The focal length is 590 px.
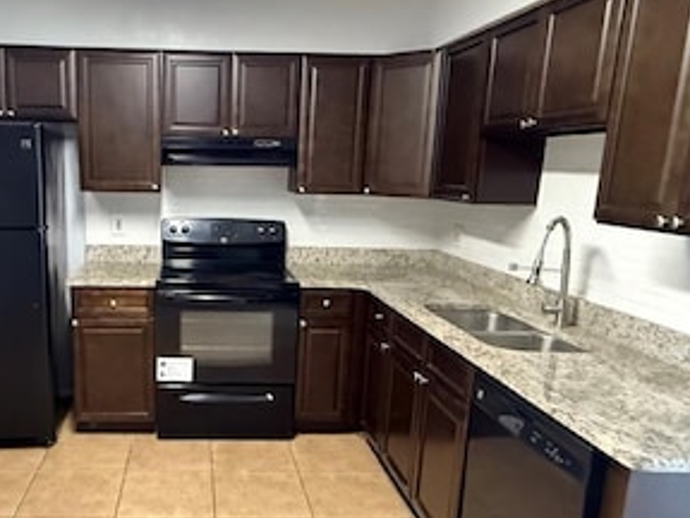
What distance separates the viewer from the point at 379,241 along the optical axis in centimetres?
396

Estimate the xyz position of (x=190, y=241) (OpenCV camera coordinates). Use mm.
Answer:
(-970, -110, 3503)

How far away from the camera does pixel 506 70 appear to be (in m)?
2.75

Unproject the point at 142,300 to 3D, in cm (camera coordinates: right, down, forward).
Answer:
(-113, 23, 309)

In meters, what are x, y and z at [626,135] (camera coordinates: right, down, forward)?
(0.81, -0.36, 2.03)

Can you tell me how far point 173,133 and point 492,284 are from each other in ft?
6.31

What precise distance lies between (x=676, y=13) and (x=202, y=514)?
2.44m

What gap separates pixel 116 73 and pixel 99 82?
4.3 inches

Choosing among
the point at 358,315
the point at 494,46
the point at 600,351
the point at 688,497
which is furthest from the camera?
the point at 358,315

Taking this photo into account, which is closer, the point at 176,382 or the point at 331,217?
the point at 176,382

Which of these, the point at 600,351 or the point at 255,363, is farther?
the point at 255,363

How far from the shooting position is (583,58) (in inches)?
89.2

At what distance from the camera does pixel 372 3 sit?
3639 mm

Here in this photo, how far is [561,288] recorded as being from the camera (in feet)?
8.69

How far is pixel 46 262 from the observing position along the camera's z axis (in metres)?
2.82

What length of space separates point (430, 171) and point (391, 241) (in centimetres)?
75

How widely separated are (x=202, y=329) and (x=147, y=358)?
36cm

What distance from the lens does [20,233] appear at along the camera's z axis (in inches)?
106

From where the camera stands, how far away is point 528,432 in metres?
1.83

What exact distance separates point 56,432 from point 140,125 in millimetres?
1809

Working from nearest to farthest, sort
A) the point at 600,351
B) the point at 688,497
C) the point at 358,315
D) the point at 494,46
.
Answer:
the point at 688,497
the point at 600,351
the point at 494,46
the point at 358,315

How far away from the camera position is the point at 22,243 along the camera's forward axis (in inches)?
107

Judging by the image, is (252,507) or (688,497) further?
(252,507)
